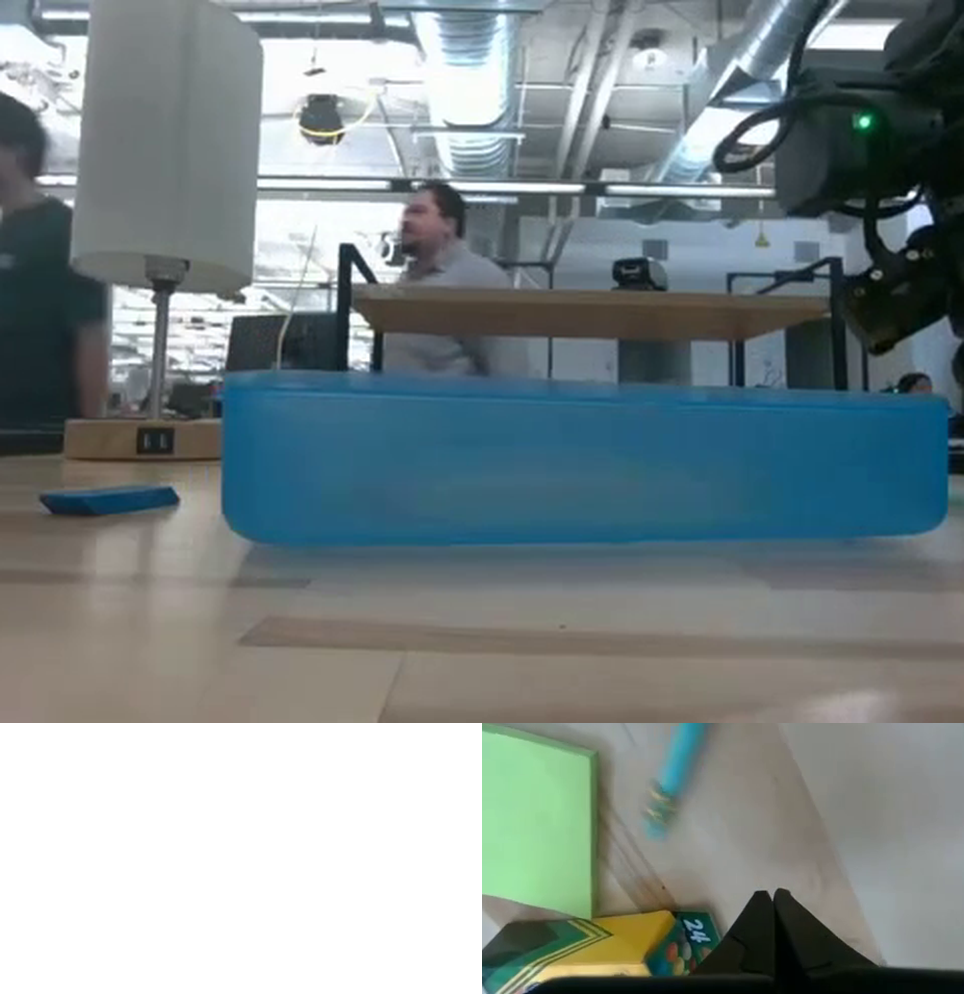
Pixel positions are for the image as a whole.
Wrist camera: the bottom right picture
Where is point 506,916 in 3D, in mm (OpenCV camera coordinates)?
(-106, 28, 168)

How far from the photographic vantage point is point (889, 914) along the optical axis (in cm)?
11.3

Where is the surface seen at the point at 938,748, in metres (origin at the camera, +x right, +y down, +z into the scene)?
(0.055, -0.028, 0.084)

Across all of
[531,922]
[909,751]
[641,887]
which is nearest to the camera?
[909,751]

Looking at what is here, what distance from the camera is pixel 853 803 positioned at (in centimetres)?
9.7

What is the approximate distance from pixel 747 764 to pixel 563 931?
111 mm

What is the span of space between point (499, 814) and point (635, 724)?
0.060 m

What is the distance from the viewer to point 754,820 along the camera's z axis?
0.108 metres

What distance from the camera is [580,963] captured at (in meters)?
0.131

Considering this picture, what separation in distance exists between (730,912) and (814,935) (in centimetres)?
6.0

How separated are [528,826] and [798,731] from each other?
97 mm

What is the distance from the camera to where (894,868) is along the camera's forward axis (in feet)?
0.340

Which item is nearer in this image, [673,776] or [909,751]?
[909,751]

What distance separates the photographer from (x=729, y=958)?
2.52 inches

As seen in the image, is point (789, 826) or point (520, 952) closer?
point (789, 826)

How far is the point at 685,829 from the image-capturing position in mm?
116

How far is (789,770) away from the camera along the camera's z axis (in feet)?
0.316
